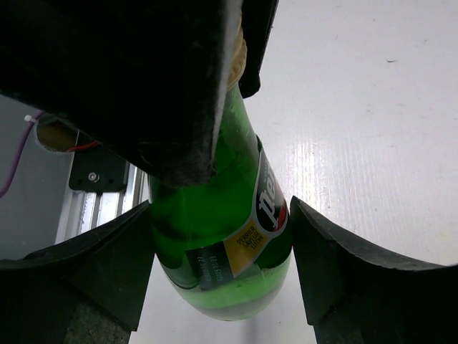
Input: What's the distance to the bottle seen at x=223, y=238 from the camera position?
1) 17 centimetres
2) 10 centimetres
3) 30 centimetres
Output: 2
